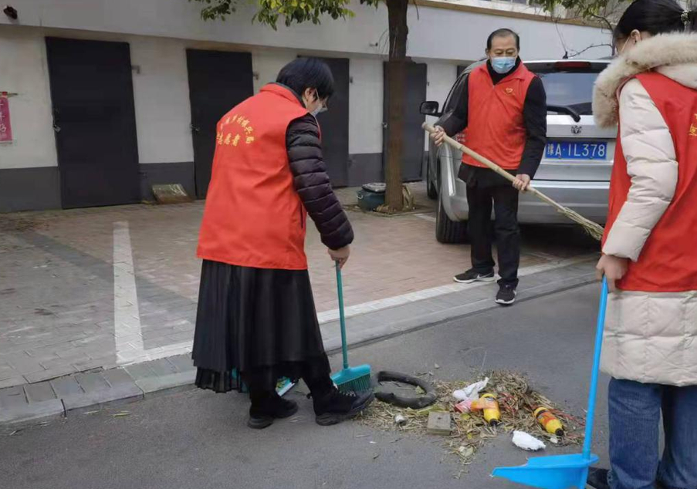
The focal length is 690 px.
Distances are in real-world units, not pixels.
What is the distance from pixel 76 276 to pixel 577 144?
4478 mm

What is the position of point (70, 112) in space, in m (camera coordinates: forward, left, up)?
(9.05, 3.55, 1.69)

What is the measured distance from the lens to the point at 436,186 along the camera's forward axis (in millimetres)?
8885

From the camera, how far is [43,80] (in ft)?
29.0

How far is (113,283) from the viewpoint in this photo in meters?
5.82

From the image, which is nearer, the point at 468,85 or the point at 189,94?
the point at 468,85

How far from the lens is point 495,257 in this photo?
6.82 metres

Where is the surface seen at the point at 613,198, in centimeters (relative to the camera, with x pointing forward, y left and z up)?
(251, -97, 17)

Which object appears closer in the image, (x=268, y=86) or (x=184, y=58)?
(x=268, y=86)

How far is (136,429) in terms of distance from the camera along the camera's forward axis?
3.43 m

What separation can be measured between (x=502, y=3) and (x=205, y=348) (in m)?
18.4

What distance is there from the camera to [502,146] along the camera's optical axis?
16.9 ft

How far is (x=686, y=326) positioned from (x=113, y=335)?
140 inches

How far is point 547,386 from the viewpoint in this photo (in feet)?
12.7

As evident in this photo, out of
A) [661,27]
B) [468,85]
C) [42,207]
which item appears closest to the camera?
[661,27]

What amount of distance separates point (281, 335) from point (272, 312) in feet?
0.40

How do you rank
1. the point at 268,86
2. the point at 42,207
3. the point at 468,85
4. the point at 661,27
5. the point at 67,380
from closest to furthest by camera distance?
the point at 661,27, the point at 268,86, the point at 67,380, the point at 468,85, the point at 42,207

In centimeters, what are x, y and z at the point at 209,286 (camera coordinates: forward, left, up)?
(311, 62, -19)

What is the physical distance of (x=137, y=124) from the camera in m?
9.63

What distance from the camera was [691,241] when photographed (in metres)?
2.37

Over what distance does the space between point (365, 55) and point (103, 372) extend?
28.4ft

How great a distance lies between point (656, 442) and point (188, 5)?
8715 mm

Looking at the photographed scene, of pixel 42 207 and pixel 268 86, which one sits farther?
pixel 42 207
